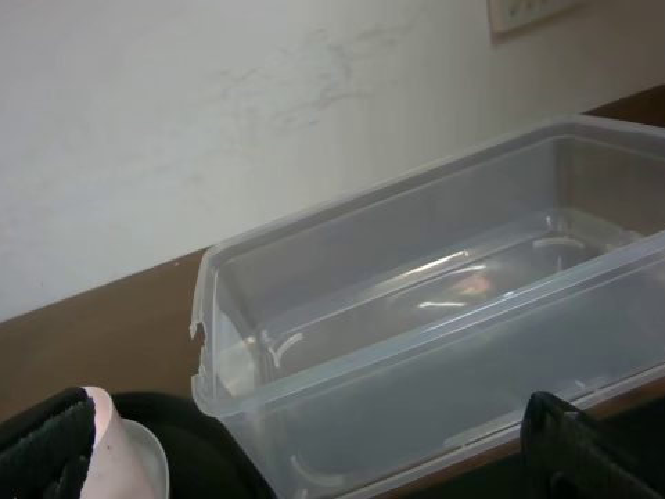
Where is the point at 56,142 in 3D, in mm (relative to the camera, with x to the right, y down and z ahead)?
(-343, -133, 534)

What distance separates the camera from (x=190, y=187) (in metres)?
0.591

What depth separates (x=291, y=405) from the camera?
0.209 m

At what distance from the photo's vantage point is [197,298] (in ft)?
0.951

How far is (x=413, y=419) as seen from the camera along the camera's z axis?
24.4 centimetres

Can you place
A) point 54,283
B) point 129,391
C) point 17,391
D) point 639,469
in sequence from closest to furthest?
point 639,469 → point 129,391 → point 17,391 → point 54,283

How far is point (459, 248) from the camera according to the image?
41.5 centimetres

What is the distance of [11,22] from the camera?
0.473 metres

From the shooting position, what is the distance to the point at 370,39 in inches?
21.74

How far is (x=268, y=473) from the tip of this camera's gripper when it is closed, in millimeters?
166

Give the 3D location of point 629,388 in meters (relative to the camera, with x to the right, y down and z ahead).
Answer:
(0.174, 0.082, 0.272)

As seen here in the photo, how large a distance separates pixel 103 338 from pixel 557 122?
0.506m

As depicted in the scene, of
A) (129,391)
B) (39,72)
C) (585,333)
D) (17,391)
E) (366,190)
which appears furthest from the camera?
(39,72)

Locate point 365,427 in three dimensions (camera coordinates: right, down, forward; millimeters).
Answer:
(17, 94, 240)

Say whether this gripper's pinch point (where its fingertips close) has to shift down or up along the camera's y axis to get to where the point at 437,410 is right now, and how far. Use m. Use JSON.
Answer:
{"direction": "down", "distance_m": 0.052}

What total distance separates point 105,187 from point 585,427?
608mm

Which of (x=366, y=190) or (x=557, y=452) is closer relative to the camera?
(x=557, y=452)

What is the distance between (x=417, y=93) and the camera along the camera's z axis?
59.4cm

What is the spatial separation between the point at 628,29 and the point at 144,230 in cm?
70.2

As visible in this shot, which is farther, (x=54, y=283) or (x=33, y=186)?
(x=54, y=283)

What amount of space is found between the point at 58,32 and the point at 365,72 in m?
0.361

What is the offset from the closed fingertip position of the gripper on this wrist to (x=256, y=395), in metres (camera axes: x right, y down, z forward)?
(-0.029, 0.032, 0.110)

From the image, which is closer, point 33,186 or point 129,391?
point 129,391

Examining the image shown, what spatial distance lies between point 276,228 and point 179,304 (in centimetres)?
22.2

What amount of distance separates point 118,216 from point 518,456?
54.0cm

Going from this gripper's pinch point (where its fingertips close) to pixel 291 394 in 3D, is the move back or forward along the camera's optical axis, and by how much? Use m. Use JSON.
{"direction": "forward", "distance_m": 0.108}

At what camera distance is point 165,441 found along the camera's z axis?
32.4cm
